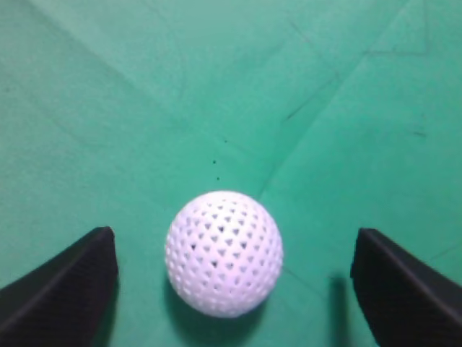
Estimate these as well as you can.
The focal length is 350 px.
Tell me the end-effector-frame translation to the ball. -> 0.2 in left, 0.3 in up and 0.5 in back
